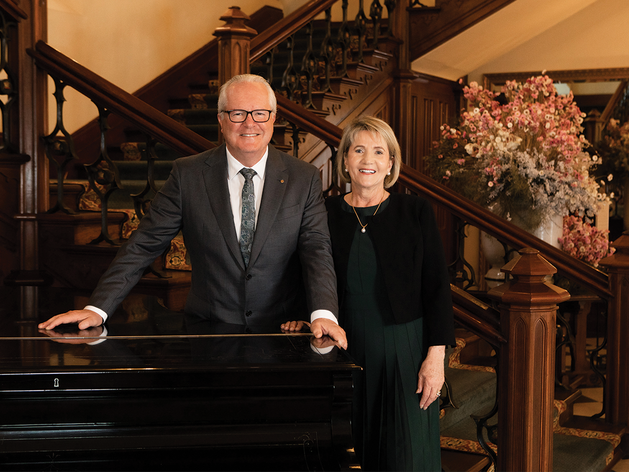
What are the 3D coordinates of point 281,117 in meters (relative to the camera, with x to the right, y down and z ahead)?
(-0.17, -0.61, 3.38)

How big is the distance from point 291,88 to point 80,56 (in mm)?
2003

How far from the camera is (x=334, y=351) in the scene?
1.51 meters

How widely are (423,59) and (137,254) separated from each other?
4835mm

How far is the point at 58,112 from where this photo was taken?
3105 mm

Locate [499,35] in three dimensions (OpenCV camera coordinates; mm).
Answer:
(1829, -1979, 6484)

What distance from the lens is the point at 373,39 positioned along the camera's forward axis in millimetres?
5664

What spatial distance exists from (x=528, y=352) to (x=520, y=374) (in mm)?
85

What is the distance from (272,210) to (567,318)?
3.96m

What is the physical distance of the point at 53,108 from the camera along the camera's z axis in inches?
206

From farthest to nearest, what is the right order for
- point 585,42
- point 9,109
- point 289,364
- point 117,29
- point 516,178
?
point 585,42 → point 117,29 → point 516,178 → point 9,109 → point 289,364

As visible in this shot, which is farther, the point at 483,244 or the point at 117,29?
the point at 117,29

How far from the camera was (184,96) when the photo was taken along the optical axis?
6.17 meters

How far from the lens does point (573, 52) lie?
22.5 ft

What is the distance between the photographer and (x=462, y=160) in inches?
173

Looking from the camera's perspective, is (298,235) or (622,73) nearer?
(298,235)

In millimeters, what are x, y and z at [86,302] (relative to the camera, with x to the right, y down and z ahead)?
(-767, 223, 2201)

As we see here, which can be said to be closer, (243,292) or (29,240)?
(243,292)

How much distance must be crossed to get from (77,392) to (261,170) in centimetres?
91

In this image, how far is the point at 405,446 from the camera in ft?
6.49

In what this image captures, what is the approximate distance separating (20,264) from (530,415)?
2.40m

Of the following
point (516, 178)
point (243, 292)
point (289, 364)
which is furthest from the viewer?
point (516, 178)

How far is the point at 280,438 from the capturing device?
4.46 ft
